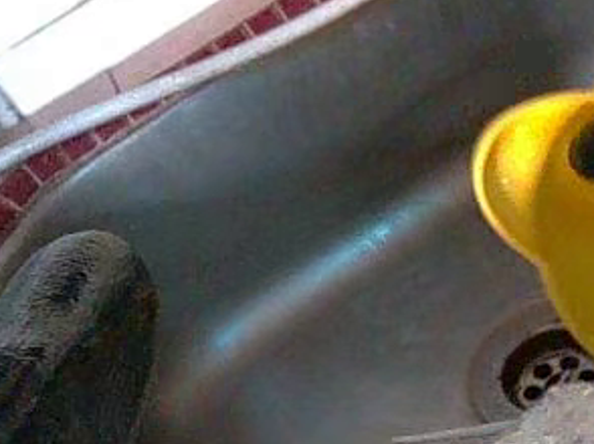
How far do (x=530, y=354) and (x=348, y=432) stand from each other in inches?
3.83

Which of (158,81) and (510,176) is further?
(158,81)

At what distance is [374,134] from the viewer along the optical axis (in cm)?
45.0

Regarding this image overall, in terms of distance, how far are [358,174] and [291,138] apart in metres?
0.046

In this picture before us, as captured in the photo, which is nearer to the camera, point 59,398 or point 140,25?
point 59,398

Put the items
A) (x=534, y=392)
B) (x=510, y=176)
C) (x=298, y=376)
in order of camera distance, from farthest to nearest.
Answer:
(x=298, y=376) → (x=534, y=392) → (x=510, y=176)

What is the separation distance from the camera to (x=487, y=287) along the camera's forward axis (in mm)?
424

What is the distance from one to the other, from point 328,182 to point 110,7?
0.161 meters

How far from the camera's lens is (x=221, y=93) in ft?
1.372

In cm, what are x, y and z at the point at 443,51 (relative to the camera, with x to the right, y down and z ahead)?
(8.0, -9.2, 44.3)

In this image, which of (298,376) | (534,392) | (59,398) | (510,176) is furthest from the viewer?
(298,376)

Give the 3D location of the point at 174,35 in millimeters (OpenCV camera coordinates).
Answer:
(-69, -106, 480)

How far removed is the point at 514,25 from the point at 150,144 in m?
0.208

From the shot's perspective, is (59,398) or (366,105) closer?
(59,398)

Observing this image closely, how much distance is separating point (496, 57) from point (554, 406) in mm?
354

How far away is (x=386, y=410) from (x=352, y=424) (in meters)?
0.019

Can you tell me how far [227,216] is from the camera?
0.441m

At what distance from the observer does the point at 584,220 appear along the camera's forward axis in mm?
248

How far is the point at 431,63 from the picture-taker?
444 millimetres

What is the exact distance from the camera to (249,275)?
456 mm

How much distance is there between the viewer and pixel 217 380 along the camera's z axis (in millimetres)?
439

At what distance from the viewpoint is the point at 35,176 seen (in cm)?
41.6

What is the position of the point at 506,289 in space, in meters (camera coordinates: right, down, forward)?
(0.109, 0.036, 0.418)
